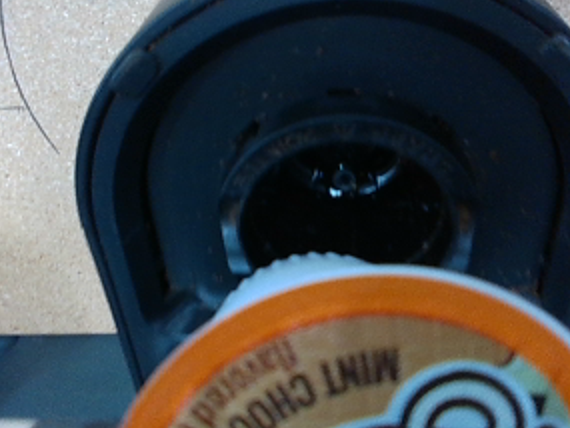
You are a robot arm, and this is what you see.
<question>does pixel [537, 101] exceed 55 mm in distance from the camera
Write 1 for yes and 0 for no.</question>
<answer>1</answer>
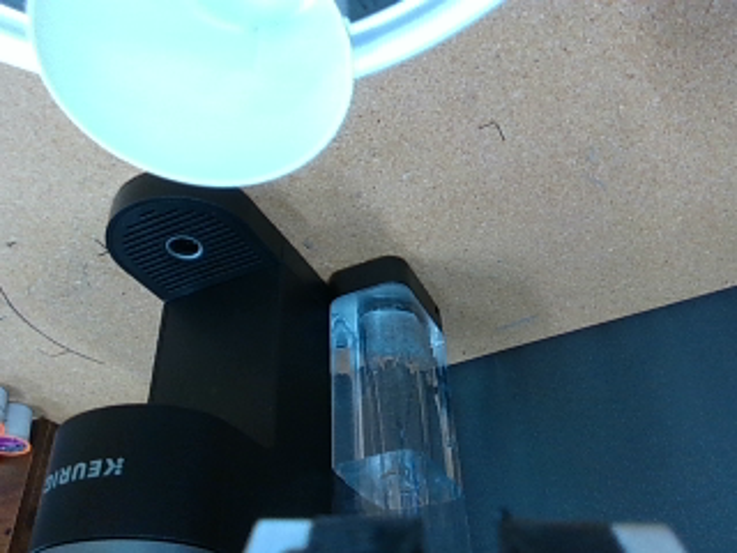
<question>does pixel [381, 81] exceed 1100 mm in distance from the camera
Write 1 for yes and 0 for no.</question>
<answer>0</answer>
